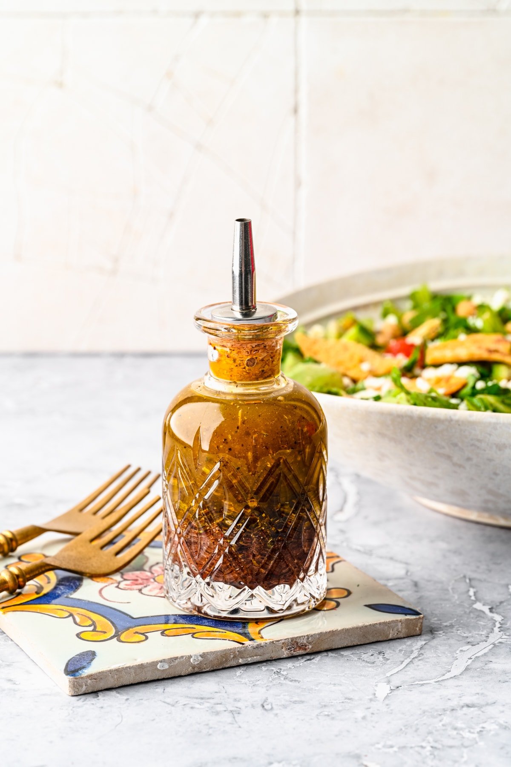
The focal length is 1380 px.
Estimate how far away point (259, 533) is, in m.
0.542
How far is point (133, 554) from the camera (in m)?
0.609
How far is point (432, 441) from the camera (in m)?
0.601
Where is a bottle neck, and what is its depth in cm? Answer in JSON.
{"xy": [244, 359], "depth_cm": 54.4}
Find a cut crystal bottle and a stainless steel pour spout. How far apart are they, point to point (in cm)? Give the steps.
Cut crystal bottle: at (245, 471), depth ~ 53.5 cm
Stainless steel pour spout: at (244, 281), depth ~ 53.6 cm
Difference across the image ~ 7.3 cm
Depth difference = 53.6 - 53.5 = 0.1 cm
Distance = sqrt(difference across the image**2 + depth difference**2) = sqrt(7.3**2 + 0.1**2) = 7.3 cm
